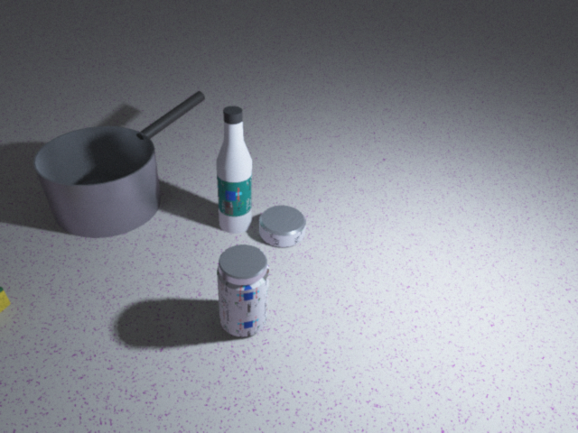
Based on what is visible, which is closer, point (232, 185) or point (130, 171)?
point (232, 185)

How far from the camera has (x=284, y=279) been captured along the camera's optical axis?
0.732 m

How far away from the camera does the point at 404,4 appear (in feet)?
7.212

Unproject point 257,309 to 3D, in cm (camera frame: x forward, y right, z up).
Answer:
(60.8, -4.3, -12.8)

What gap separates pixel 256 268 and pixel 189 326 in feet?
0.523

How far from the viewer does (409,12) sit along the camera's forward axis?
208.5 centimetres

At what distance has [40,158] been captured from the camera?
30.62 inches

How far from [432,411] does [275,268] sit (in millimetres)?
320

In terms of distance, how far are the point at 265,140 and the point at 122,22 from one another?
103.8 centimetres

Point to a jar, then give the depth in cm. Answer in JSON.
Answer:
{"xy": [243, 290], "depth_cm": 57.1}

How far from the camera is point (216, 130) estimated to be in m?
1.104

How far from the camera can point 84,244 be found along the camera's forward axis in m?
0.766

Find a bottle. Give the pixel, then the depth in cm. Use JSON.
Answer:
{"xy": [234, 175], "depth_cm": 73.0}

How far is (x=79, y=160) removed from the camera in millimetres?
871

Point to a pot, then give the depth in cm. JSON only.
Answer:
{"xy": [102, 165], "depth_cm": 90.3}

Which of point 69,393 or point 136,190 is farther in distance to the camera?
point 136,190

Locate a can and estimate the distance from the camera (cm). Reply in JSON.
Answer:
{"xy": [282, 225], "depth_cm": 78.3}

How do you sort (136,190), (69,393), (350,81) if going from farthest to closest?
(350,81) > (136,190) > (69,393)

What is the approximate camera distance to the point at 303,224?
31.18 inches

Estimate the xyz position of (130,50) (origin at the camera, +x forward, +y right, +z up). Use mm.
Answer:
(1493, -535, 562)

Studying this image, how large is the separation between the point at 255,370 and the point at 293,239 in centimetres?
25.2
